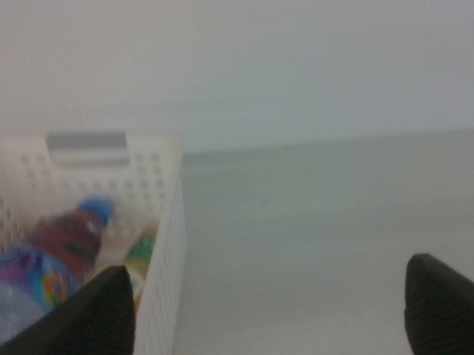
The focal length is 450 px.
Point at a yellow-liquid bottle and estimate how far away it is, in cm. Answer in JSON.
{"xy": [139, 254], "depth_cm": 41.5}
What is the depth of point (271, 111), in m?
0.635
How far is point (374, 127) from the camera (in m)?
0.675
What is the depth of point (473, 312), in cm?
8.7
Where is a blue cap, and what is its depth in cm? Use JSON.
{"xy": [96, 205], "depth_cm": 44.6}
